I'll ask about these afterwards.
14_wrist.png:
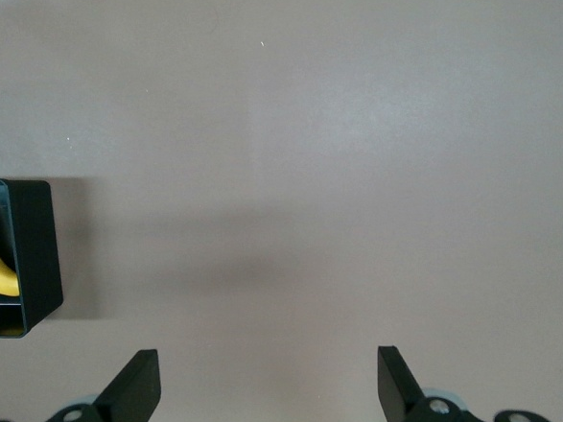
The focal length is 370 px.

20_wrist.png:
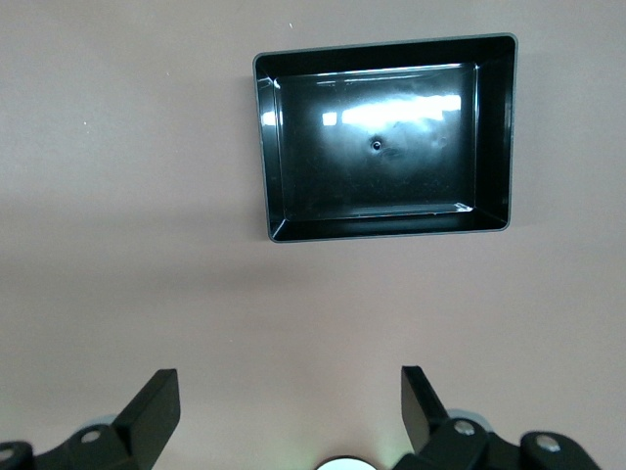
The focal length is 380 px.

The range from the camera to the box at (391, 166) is 586 millimeters.
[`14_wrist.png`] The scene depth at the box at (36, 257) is 588 millimeters.
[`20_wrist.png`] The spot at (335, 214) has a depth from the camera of 607 millimeters.
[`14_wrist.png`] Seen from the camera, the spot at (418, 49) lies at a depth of 560 millimeters.
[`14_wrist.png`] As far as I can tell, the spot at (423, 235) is 600 millimeters from the camera.
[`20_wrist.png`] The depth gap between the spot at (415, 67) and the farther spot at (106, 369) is 134 millimeters.
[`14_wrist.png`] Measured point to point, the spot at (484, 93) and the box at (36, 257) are 742 millimeters apart.
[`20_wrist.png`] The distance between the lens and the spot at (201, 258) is 630 millimeters.
